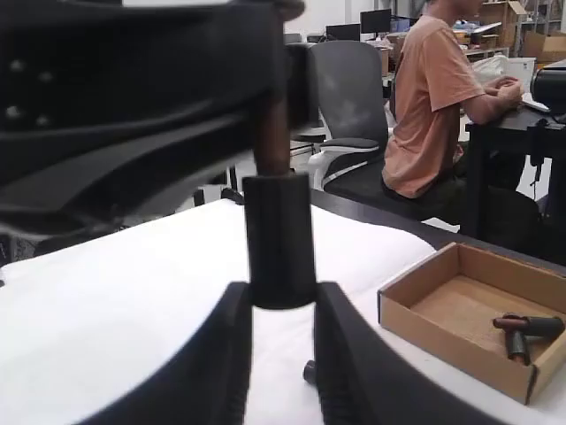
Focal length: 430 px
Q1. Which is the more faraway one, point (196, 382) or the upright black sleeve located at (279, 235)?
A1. upright black sleeve located at (279, 235)

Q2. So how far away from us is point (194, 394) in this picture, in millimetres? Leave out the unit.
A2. 67

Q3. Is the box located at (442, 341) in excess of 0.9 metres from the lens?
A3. no

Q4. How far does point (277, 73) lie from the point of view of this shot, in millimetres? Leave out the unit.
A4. 97

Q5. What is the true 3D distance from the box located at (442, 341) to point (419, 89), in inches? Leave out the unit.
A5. 44.6

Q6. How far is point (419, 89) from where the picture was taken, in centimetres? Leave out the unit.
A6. 138.9

